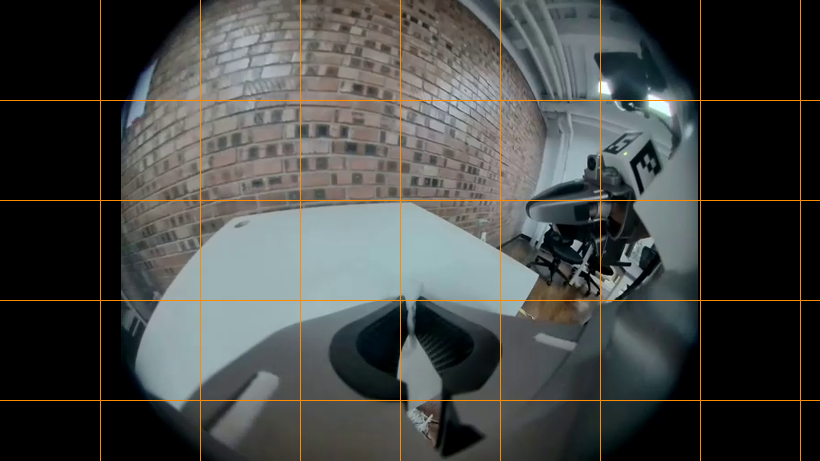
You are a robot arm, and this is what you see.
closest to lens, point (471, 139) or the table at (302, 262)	The table at (302, 262).
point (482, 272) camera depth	25cm.
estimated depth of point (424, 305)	9cm.
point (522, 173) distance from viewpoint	140cm.
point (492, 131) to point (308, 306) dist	135cm.
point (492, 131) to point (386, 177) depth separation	22cm.
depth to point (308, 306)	14cm.
